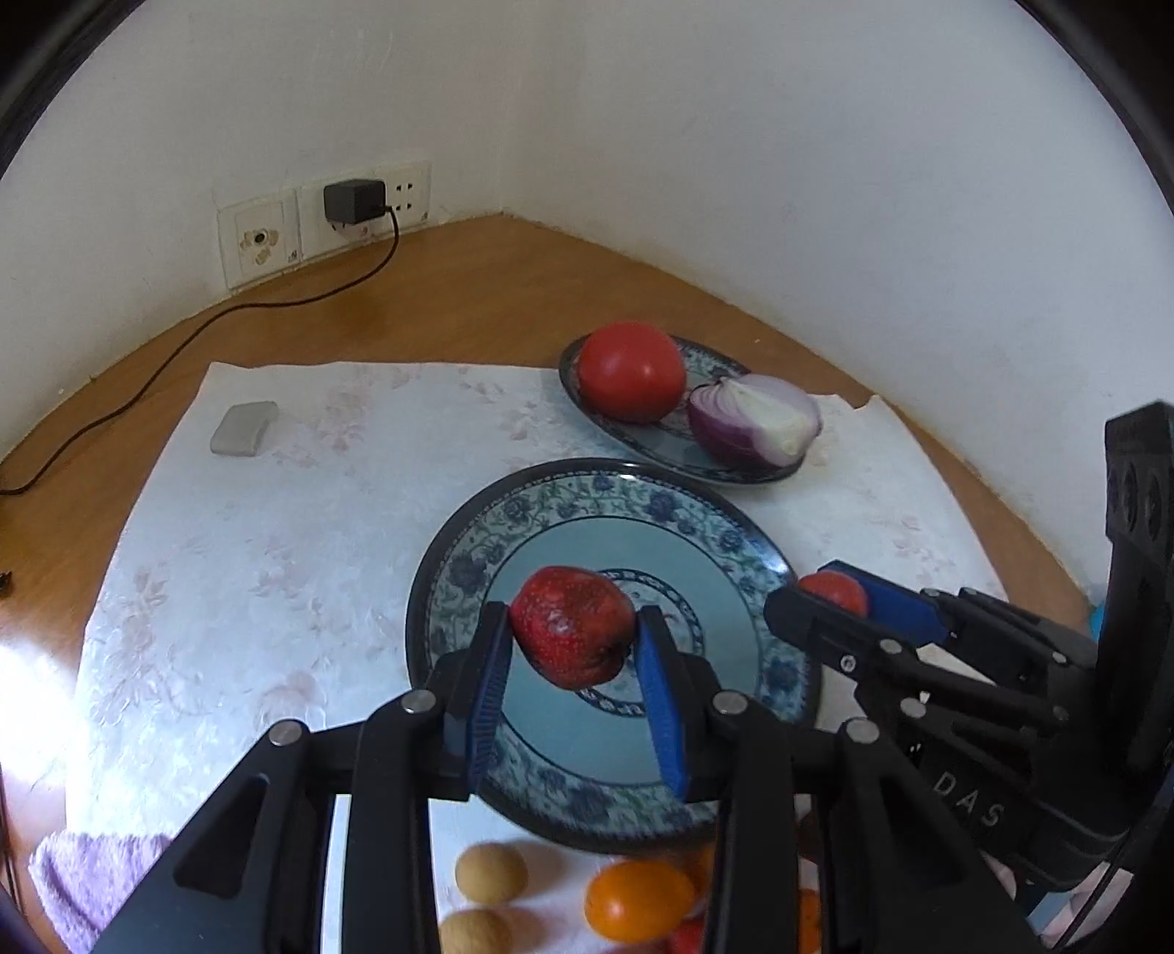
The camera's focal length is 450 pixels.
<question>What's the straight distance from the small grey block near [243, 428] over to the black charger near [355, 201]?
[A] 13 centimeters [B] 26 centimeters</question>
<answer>B</answer>
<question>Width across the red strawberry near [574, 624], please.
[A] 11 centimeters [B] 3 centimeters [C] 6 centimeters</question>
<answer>B</answer>
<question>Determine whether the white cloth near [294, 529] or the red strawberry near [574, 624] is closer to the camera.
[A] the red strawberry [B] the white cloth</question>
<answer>A</answer>
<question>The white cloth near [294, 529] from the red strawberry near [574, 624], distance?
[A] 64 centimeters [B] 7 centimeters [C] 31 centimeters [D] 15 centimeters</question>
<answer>D</answer>
